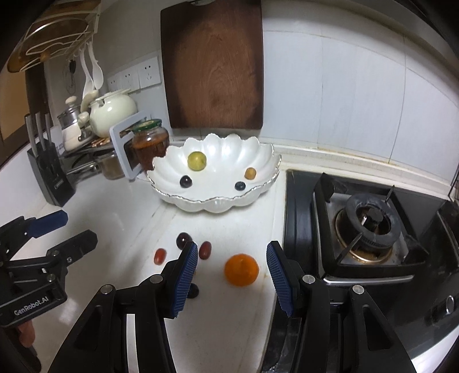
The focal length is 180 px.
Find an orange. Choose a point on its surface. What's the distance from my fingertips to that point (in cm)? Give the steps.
Where the fingertips would meet: at (233, 246), depth ~ 12.9 cm
Orange: at (241, 270), depth ~ 20.5 cm
Ahead = object depth - fingertip depth = 20.5 - 12.9 = 7.6 cm
Right of the fingertips ~ 1.1 cm
Down from the fingertips ~ 5.3 cm
Distance = sqrt(ahead**2 + right**2 + down**2) = sqrt(7.6**2 + 1.1**2 + 5.3**2) = 9.3 cm
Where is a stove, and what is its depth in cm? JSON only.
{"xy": [367, 224], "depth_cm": 22.5}
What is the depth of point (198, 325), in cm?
17.5
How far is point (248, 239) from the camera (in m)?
0.28
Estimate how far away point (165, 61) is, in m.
0.34
